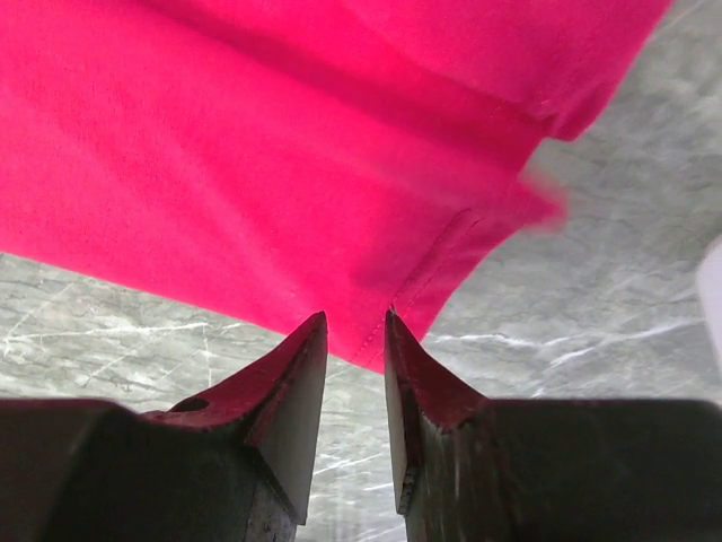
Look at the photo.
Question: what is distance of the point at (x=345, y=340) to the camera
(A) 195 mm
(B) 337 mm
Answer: A

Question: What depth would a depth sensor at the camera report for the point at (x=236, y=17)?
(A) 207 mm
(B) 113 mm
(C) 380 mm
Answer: B

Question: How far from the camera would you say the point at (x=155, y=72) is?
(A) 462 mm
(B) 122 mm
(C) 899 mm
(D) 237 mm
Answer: B

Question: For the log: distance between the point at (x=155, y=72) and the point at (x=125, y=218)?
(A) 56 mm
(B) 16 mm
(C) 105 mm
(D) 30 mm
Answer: A

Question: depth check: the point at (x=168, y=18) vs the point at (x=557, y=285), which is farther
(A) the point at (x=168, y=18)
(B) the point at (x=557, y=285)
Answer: B

